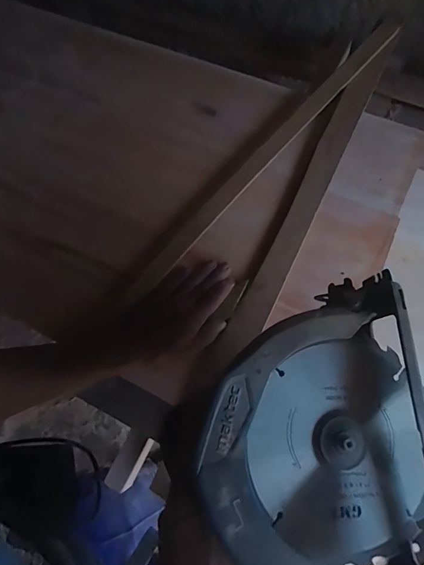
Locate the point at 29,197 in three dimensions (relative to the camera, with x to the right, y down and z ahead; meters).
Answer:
(-0.306, -0.145, 0.667)

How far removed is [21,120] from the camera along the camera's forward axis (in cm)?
68.5

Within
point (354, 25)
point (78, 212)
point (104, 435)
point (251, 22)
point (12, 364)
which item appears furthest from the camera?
point (104, 435)

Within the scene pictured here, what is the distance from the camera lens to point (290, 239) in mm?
522

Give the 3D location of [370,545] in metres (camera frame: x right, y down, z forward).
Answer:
(0.120, 0.198, 0.272)

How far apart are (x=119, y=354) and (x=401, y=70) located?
0.74 meters

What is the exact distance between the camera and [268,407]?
290 mm

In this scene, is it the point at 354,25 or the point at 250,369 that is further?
the point at 354,25

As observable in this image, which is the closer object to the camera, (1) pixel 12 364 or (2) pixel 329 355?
(2) pixel 329 355

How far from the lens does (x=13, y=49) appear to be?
0.70 m

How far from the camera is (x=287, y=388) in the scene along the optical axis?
297 mm

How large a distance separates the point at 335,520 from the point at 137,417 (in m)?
0.32

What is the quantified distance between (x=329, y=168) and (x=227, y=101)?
0.688 feet

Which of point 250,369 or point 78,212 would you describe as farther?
point 78,212

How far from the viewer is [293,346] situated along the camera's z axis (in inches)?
11.50

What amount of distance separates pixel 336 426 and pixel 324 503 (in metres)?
0.06

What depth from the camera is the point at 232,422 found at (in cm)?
27.5

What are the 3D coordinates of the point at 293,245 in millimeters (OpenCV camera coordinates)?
(119, -53, 521)

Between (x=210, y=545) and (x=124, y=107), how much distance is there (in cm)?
63.0

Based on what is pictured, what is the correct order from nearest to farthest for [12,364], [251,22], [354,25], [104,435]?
[12,364], [354,25], [251,22], [104,435]

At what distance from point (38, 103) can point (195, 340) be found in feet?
1.69

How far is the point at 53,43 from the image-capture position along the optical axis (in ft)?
2.25

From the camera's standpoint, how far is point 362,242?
1.707ft
